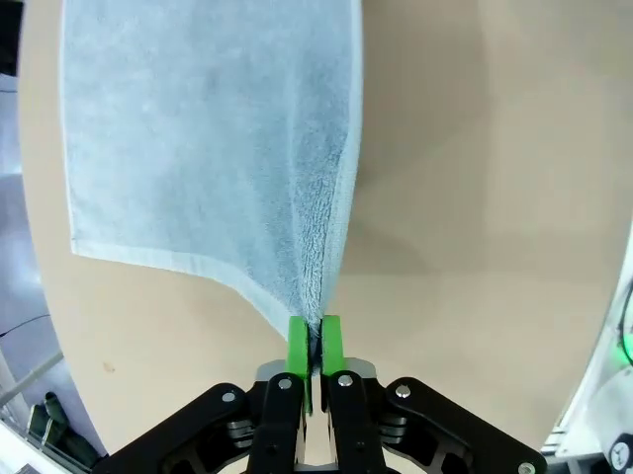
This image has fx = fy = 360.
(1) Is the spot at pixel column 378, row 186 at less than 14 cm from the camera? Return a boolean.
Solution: False
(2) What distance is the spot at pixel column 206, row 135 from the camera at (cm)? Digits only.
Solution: 25.0
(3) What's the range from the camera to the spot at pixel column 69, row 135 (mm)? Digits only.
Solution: 281
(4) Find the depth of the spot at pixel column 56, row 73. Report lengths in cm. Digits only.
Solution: 26.6
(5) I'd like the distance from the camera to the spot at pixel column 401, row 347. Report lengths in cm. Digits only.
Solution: 26.9
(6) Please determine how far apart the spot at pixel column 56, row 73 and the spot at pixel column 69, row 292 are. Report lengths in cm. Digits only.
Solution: 24.6
